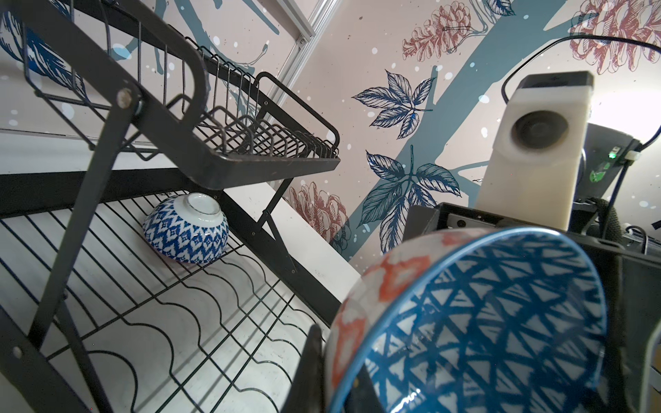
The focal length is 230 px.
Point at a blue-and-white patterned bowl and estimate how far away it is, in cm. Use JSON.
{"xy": [184, 227], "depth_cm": 31.2}
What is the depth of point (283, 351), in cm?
31.7
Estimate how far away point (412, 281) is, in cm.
6.4
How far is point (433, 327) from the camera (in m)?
0.124
